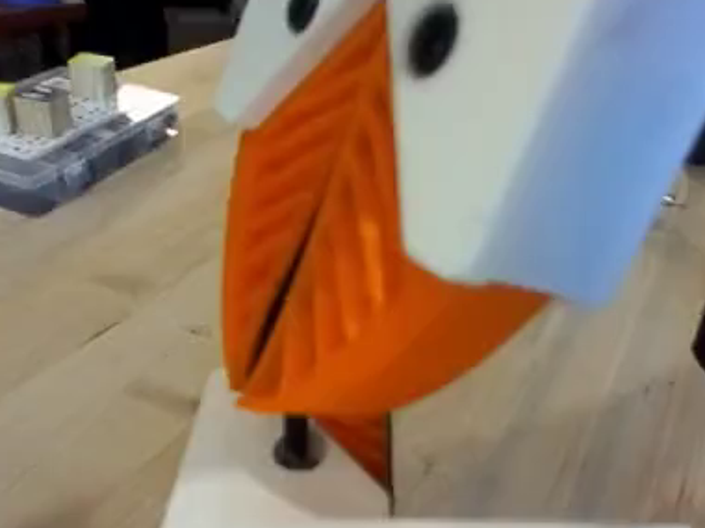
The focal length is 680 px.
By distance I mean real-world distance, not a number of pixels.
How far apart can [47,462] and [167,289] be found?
0.488 ft

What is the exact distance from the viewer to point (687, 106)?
100 millimetres

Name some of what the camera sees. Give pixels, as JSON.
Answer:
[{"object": "small black pin", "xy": [295, 443]}, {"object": "clear parts box", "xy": [25, 180]}]

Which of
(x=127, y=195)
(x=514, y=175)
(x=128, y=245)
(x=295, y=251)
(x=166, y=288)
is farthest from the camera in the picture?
(x=127, y=195)

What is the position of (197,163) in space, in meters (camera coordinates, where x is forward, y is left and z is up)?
(0.613, 0.137, 0.089)

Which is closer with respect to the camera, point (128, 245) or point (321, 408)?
point (321, 408)

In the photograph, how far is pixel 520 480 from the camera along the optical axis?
35.3 cm

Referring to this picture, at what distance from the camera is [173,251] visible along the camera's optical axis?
49.6cm

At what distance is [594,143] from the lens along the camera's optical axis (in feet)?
0.31

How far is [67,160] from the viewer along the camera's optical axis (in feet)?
1.74

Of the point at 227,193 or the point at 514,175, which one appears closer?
the point at 514,175

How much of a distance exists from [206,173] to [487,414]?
33.9 centimetres

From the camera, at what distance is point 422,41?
0.11 m

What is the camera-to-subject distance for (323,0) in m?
0.14

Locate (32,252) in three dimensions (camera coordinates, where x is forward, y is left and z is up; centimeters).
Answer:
(47.7, 21.9, 0.7)

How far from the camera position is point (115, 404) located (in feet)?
1.22

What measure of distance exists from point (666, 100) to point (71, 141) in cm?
52.5
